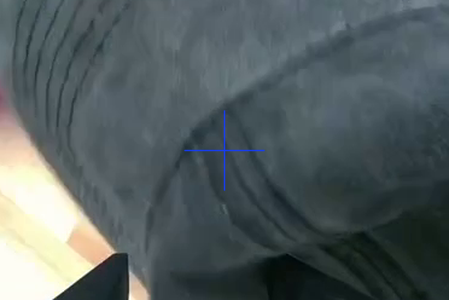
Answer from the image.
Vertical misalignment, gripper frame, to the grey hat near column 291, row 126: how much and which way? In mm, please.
Should be 44 mm up.
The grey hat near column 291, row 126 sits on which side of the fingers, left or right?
The grey hat near column 291, row 126? right.
